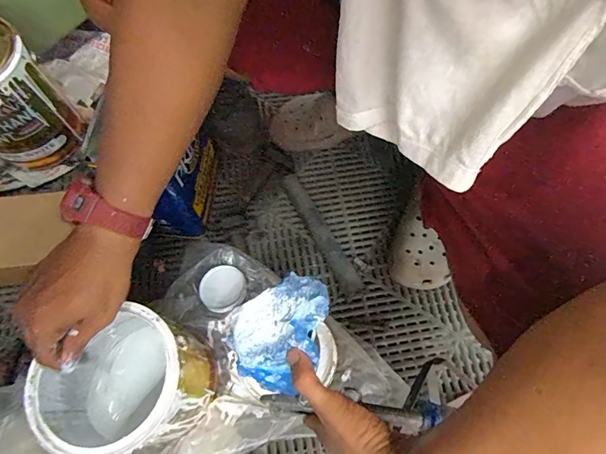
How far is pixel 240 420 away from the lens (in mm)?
566

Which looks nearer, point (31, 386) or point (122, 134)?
point (122, 134)

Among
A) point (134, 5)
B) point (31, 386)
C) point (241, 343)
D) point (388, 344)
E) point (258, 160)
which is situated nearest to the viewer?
point (134, 5)

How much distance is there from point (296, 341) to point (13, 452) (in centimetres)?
40.2

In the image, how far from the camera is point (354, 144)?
0.77 metres

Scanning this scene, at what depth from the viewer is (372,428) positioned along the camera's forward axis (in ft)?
1.06

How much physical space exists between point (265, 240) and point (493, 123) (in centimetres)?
51.7

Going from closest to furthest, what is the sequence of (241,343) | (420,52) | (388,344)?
(420,52) < (241,343) < (388,344)

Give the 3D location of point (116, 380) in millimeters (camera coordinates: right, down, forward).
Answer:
(-269, 221, 575)

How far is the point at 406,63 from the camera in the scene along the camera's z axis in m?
0.26

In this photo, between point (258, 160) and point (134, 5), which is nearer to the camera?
point (134, 5)

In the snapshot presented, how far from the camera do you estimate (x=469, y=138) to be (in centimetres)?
26.2

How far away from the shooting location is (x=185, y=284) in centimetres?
66.3

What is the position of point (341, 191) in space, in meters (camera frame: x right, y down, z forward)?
(0.073, -0.067, 0.750)

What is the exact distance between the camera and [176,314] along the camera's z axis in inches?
25.41

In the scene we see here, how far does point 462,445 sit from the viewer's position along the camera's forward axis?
253mm

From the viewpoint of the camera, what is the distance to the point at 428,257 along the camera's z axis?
2.121 feet

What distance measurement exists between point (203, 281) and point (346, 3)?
497 mm

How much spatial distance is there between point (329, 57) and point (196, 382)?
50.4cm

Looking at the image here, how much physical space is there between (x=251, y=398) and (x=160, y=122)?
44.1 cm

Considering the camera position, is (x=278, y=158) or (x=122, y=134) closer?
(x=122, y=134)

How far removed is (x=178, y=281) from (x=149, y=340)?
0.337 feet

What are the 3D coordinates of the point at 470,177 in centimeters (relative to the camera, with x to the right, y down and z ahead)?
(12.0, -3.5, 28.2)
